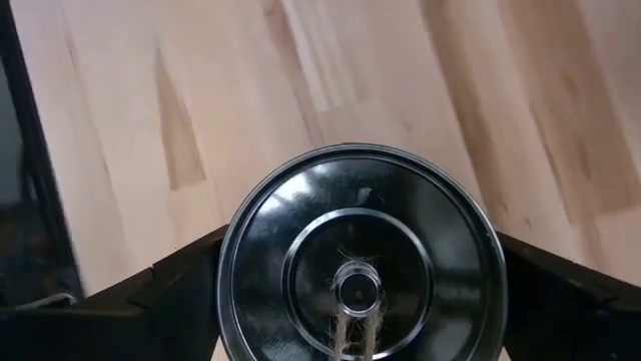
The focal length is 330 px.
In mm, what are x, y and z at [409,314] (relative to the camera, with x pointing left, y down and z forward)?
(-22, 35, 85)

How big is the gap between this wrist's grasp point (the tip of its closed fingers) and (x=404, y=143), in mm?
125

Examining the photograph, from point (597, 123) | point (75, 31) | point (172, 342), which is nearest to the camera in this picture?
point (172, 342)

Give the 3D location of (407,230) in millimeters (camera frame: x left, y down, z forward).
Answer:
(-21, 13, 87)

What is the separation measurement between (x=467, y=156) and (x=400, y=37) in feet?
0.301

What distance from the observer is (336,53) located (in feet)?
0.746

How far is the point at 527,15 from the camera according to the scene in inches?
8.02

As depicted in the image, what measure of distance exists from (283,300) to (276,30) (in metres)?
0.206

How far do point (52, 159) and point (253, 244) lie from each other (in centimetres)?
28.4

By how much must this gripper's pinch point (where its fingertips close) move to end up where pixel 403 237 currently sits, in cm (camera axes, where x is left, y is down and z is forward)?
(-1.0, -0.4, -2.2)

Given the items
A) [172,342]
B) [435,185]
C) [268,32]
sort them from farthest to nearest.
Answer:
[268,32], [435,185], [172,342]

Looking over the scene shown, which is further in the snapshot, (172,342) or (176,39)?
(176,39)

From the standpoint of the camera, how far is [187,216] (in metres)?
0.249

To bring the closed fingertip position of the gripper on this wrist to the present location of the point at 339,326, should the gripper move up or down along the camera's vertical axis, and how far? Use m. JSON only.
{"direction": "down", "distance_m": 0.018}

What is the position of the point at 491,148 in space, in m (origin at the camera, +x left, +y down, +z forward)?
(-0.106, -0.021, 0.209)

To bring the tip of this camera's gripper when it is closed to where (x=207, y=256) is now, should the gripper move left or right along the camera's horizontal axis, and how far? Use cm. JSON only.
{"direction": "left", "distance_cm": 4.0}

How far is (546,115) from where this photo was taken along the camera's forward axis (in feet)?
0.663

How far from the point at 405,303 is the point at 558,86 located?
0.192 metres

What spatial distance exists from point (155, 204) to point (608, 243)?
1.026 ft

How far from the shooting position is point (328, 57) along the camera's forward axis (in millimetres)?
228

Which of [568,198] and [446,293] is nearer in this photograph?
[446,293]

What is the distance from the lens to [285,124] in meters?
0.234

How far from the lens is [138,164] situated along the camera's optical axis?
0.257m

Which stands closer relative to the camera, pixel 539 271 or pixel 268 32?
pixel 539 271

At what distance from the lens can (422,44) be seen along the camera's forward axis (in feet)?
0.710

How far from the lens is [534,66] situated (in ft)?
0.666
